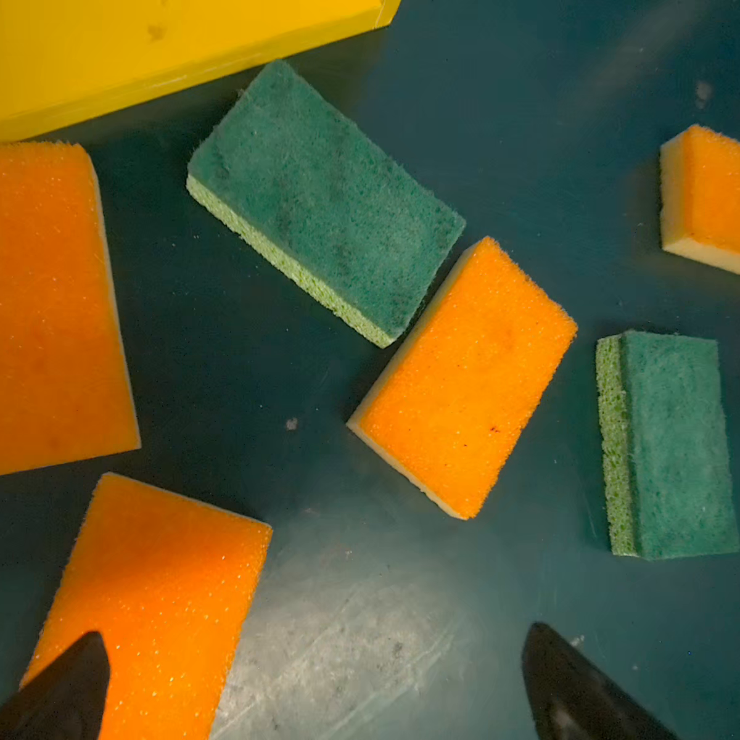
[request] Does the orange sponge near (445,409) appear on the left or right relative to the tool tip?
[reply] Right.
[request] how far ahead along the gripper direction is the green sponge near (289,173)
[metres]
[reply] 0.147 m.
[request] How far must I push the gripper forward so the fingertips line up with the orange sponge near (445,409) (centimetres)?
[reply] 11.1 cm.
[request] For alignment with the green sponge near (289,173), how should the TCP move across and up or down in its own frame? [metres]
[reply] 0.007 m left; 0.093 m up.
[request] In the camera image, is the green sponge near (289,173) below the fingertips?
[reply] No.
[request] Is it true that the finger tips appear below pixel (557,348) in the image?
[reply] Yes.
